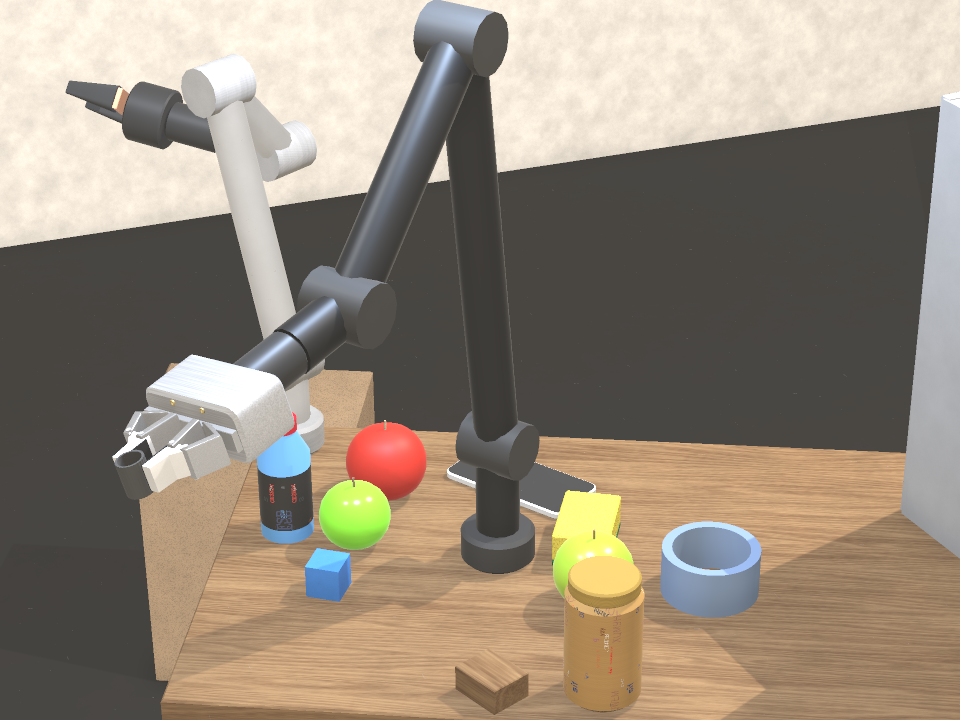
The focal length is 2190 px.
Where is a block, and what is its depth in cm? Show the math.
Pixel: (492, 681)
Edge pixels: (463, 662), (519, 699)
Size in the image = √((519 - 463)² + (699 - 662)²) = 67 px
Physical size ≈ 6.2 cm
Distance = focal length · physical size / size in the image = 2190 · 6.2 / 67 = 202.7 cm
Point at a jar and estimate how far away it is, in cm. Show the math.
Pixel: (603, 633)
Edge pixels: (564, 633), (642, 634)
Size in the image = √((642 - 564)² + (634 - 633)²) = 78 px
Physical size ≈ 6.9 cm
Distance = focal length · physical size / size in the image = 2190 · 6.9 / 78 = 193.7 cm
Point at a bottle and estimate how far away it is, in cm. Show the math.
Pixel: (286, 489)
Edge pixels: (258, 479), (310, 476)
Size in the image = √((310 - 258)² + (479 - 476)²) = 52 px
Physical size ≈ 5.2 cm
Distance = focal length · physical size / size in the image = 2190 · 5.2 / 52 = 219.0 cm
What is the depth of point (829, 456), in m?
2.359
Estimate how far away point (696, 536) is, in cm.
215.1
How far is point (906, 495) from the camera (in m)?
2.242
